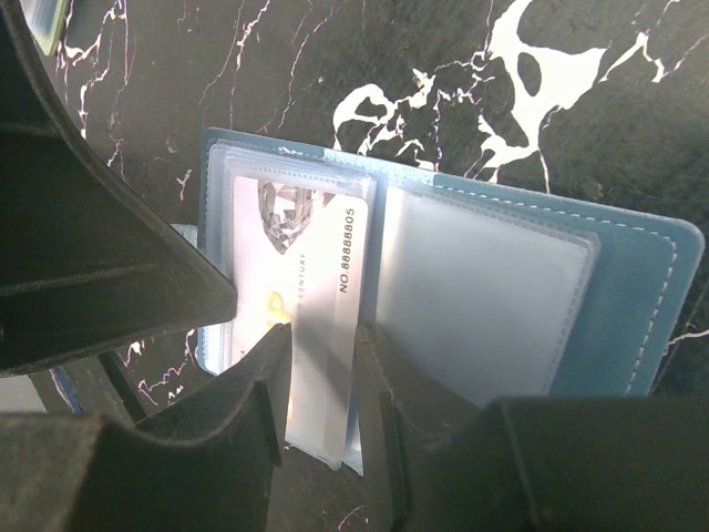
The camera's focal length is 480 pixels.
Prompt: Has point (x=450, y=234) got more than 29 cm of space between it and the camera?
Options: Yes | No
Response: No

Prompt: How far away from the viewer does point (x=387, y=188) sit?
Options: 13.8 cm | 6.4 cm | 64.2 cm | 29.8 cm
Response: 13.8 cm

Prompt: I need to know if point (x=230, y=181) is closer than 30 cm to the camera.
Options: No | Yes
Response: Yes

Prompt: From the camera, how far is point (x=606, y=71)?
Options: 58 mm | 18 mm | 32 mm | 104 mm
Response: 104 mm

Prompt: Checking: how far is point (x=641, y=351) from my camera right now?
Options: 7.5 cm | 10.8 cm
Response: 10.8 cm

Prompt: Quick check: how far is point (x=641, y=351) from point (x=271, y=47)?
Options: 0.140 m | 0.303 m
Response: 0.140 m

